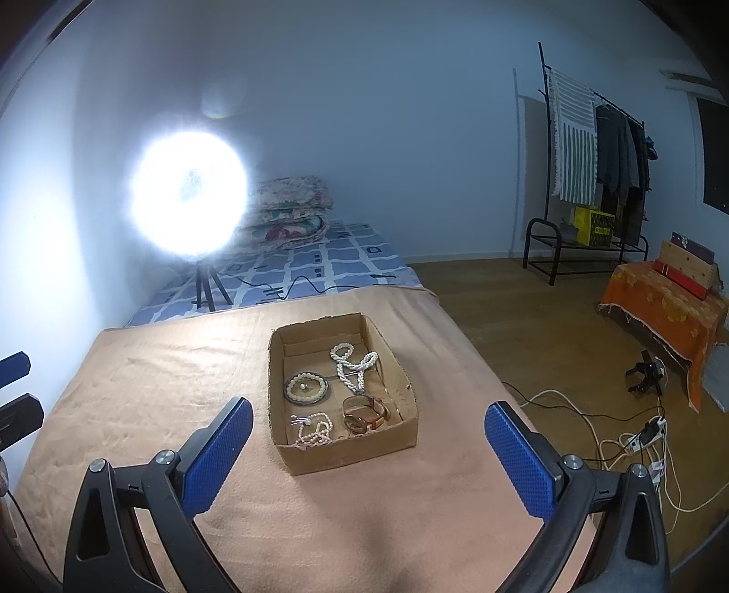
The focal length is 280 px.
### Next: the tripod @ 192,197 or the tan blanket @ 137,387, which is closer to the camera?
tan blanket

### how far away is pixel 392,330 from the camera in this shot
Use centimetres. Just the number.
56.8

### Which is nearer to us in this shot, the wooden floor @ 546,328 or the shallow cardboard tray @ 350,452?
shallow cardboard tray

